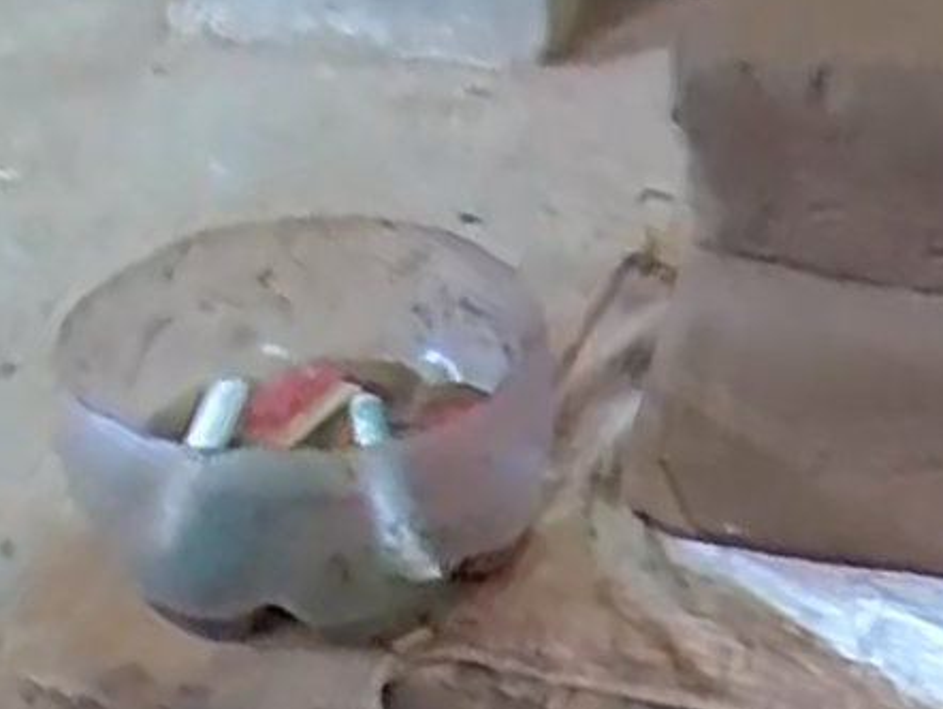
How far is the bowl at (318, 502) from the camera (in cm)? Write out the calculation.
Edges: (57, 426), (553, 426)
Physical size ≈ 26.1 cm
Size in the image = 553 - 57 = 496 px
Focal length ≈ 1630 px
Distance from the camera = focal length · physical size / size in the image = 1630 · 26.1 / 496 = 85.8 cm
